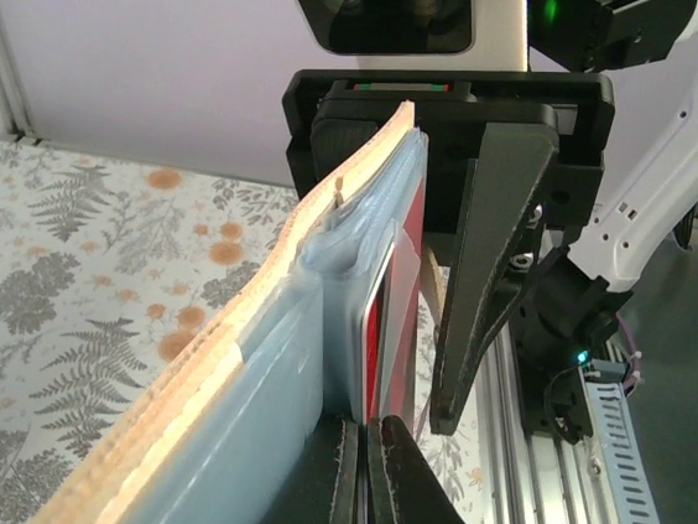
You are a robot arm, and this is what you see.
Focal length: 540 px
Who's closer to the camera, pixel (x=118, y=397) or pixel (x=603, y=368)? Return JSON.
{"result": "pixel (x=118, y=397)"}

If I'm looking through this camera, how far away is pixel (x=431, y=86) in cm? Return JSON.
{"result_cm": 16.0}

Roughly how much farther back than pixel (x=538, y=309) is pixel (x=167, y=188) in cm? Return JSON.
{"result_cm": 21.0}

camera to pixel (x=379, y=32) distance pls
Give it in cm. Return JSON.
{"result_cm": 13.7}

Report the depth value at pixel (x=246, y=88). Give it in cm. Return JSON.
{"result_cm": 75.5}

